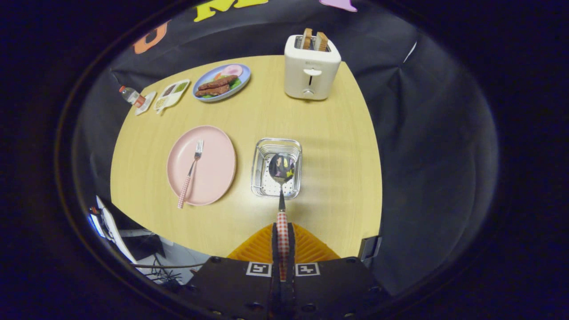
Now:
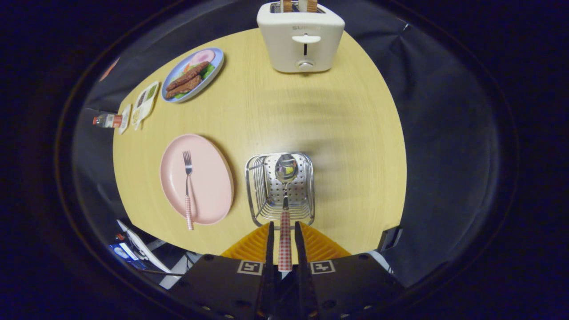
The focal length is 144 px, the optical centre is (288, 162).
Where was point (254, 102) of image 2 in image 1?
[266, 115]
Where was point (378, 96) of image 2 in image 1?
[362, 123]
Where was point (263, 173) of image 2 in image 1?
[262, 166]
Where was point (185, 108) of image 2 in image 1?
[209, 107]
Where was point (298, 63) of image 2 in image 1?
[303, 90]
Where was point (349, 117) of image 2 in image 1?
[335, 136]
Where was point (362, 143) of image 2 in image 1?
[343, 156]
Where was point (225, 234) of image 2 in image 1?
[210, 220]
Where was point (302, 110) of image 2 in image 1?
[300, 127]
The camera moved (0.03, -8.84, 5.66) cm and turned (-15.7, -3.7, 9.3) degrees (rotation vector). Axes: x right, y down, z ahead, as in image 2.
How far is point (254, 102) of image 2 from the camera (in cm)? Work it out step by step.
Same point in image 1: (266, 115)
Lens distortion: too large to triangulate
Estimated depth ≈ 25.9 cm
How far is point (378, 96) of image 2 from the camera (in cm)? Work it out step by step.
Same point in image 1: (362, 123)
Lens distortion: too large to triangulate
Estimated depth ≈ 25.1 cm
